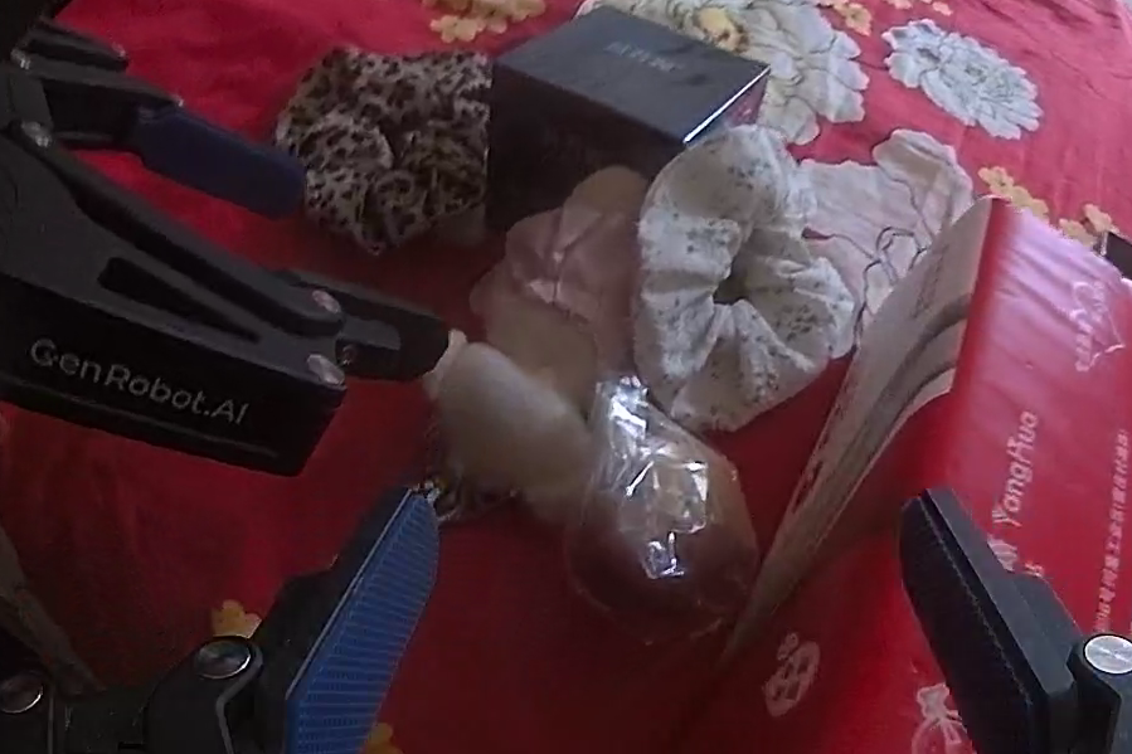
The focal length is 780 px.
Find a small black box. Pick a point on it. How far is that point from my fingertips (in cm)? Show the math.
Where the fingertips would meet: pixel (681, 507), depth ≈ 12.9 cm
Small black box: pixel (610, 87), depth ≈ 24.5 cm
Ahead = object depth − fingertip depth = 24.5 − 12.9 = 11.6 cm
Right of the fingertips ≈ -2.2 cm
Down from the fingertips ≈ -10.3 cm
Straight-line distance = √(ahead² + right² + down²) = √(11.6² + (-2.2)² + (-10.3)²) = 15.7 cm
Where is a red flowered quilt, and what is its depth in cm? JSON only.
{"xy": [945, 58], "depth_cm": 43.6}
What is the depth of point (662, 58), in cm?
26.8
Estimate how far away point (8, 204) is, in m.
0.076
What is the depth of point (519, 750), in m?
0.172
